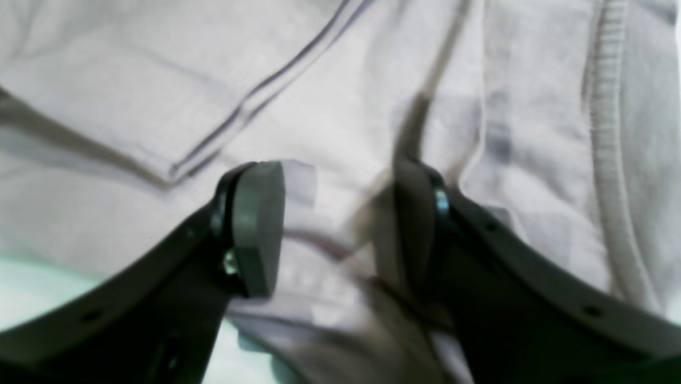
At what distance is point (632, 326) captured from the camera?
4.8 centimetres

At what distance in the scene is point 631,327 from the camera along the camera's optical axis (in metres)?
0.048

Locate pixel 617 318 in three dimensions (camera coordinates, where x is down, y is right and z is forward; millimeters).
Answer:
(20, 44, 50)

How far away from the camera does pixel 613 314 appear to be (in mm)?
51

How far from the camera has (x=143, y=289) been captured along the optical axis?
0.194ft

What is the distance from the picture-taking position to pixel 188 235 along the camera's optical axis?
2.98 inches

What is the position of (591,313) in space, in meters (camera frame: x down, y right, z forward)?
(0.020, 0.042, 0.053)

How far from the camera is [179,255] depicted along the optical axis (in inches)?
2.72

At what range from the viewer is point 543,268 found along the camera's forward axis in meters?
0.063

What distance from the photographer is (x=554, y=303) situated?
54mm

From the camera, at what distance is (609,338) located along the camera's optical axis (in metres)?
0.046
